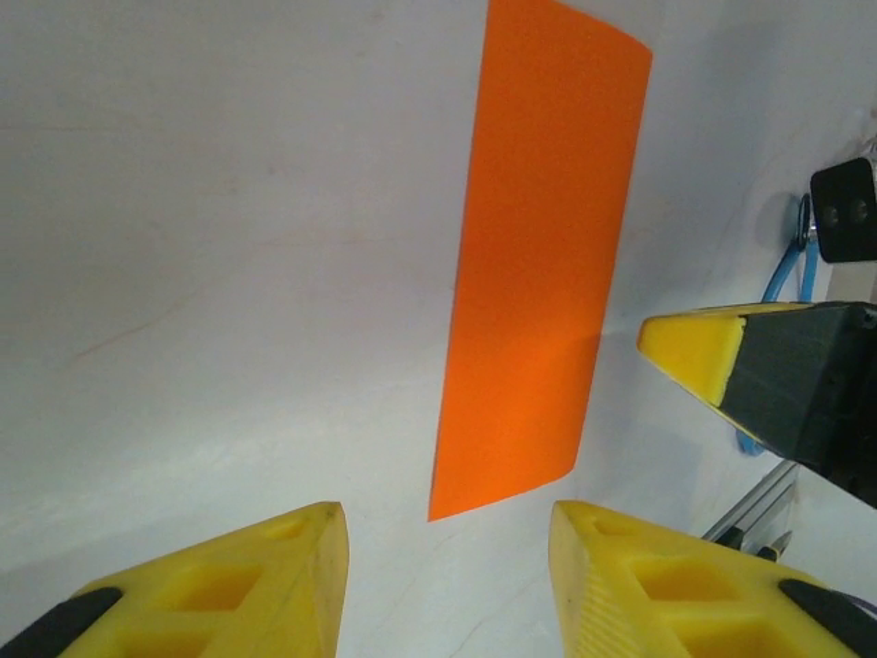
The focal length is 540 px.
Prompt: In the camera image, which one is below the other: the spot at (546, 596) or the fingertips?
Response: the spot at (546, 596)

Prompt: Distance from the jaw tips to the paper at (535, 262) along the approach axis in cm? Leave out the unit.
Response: 14.1

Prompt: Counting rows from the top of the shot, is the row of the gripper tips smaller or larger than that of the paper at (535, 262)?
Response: larger

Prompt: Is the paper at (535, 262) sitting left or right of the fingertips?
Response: right

